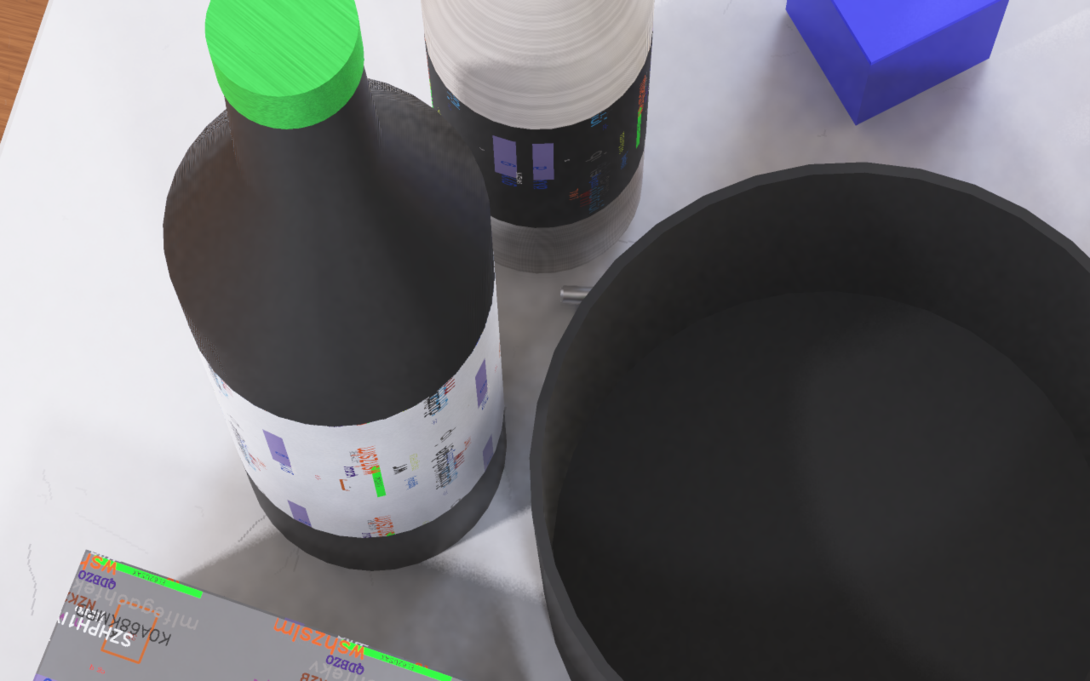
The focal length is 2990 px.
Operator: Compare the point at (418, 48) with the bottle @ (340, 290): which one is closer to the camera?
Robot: the bottle @ (340, 290)
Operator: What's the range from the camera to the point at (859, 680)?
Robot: about 33.2 inches
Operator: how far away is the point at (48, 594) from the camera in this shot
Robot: about 33.7 inches
